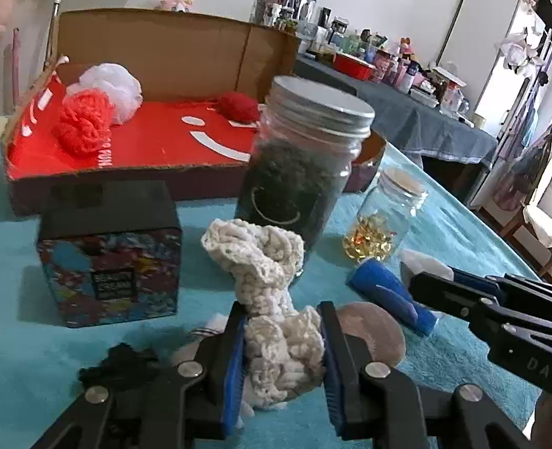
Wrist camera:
Can you tell how much farther the camera is from the point at (439, 256) than from the point at (345, 141)? Reply in plain English. Answer: By about 152mm.
What's the camera's distance to the point at (375, 285)? Reply in plain English. Answer: Roughly 219mm from the viewpoint.
What distance separates the point at (238, 15) from the point at (77, 351)? Reply in plain English. Answer: My estimate is 1369mm.
